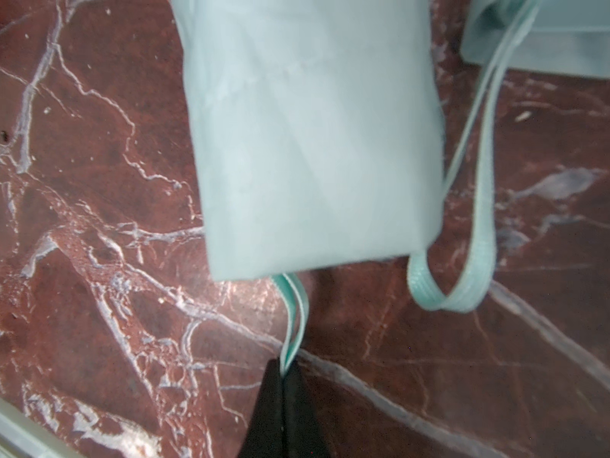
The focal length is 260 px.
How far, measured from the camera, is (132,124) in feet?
0.344

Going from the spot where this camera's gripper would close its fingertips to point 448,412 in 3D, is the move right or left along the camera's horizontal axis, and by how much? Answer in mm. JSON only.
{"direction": "right", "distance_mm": 55}

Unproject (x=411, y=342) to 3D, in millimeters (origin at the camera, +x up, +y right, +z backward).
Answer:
(-35, 35, -91)

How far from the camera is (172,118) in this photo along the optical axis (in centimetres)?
10.1

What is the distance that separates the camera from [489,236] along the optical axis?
0.084 m

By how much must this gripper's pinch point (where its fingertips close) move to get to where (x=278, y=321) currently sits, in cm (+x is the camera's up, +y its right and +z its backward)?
(1.7, -0.2, -0.3)

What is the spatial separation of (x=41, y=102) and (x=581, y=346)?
0.754 feet

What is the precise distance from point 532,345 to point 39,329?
0.212 metres

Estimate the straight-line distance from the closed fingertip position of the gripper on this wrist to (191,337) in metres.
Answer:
0.042

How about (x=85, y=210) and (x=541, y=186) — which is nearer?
(x=541, y=186)

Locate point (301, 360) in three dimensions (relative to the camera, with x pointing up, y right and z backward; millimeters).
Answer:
(-46, -2, -98)

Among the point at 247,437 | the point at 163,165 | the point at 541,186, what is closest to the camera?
the point at 247,437

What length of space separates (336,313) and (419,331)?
2.8 centimetres

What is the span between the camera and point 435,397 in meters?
0.091

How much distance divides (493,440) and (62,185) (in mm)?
197

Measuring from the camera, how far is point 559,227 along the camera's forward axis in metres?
0.082

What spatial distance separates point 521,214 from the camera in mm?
83

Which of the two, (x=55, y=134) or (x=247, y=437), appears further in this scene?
(x=55, y=134)

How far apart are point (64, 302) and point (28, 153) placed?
0.240 feet

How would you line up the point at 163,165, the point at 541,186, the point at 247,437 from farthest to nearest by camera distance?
the point at 163,165 → the point at 541,186 → the point at 247,437

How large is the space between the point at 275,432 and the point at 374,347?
0.145ft

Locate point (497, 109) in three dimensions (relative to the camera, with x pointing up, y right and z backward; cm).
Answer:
(3.3, 5.7, -8.2)

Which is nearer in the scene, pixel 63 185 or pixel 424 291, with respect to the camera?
pixel 424 291

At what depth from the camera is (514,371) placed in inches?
3.39

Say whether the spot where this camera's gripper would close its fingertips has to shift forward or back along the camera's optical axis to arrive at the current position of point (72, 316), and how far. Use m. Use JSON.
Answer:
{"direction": "forward", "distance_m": 0.022}

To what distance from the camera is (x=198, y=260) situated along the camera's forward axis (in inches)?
4.07

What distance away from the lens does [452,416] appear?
9.0 centimetres
